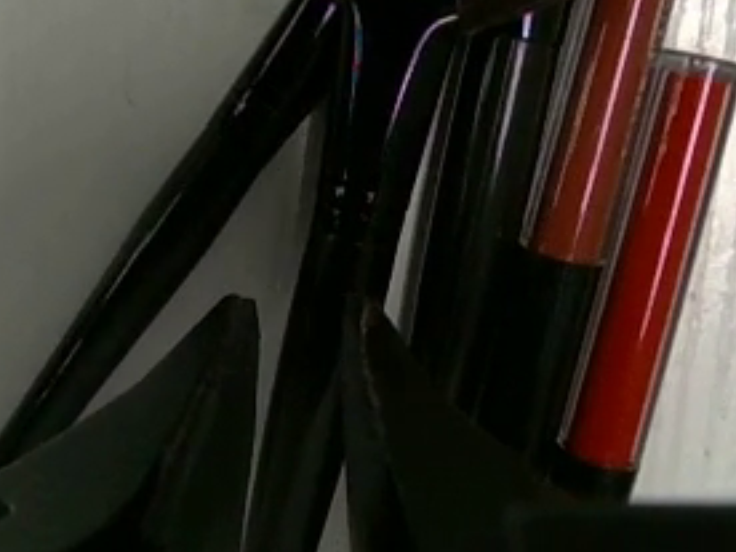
<question>Is point (710,364) more remote from the camera than point (398,481)?
(a) No
(b) Yes</question>
<answer>(b)</answer>
<question>Tell me the distance between the camera and point (681,425).
(a) 12.8 inches
(b) 7.0 inches
(c) 23.2 inches
(d) 42.0 inches</question>
<answer>(b)</answer>
<question>What distance is point (684,158) from the camera at?
(a) 6.2 inches
(b) 3.8 inches</question>
<answer>(a)</answer>
<question>If I'm looking through this camera, how far away is point (78,81)?
(a) 6.7 inches
(b) 3.6 inches
(c) 1.9 inches</question>
<answer>(a)</answer>
<question>I'd like the distance from the camera to point (46,241).
(a) 2.1 inches
(b) 3.8 inches
(c) 1.2 inches
(d) 7.0 inches</question>
<answer>(d)</answer>
<question>Find the real distance, not the image one, between point (46,241) and point (684,158).
(a) 14.8 inches
(b) 6.3 inches
(c) 9.7 inches
(d) 4.1 inches</question>
<answer>(d)</answer>
